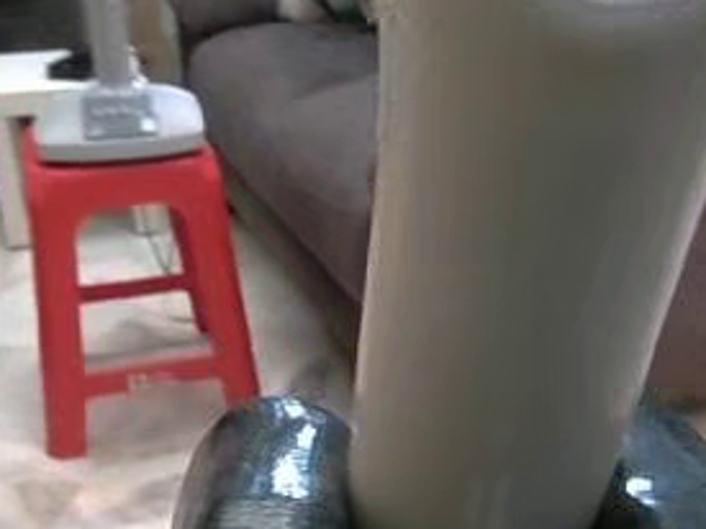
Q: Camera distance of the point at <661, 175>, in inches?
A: Estimated at 2.5 in.
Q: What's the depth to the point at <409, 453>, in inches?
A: The point at <409, 453> sits about 2.9 in away.
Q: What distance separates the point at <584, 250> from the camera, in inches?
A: Close to 2.5 in.
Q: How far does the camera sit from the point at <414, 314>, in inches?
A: It's 2.8 in away.
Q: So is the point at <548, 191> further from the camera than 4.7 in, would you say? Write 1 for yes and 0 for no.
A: 0
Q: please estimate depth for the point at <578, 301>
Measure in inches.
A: Its depth is about 2.6 in.
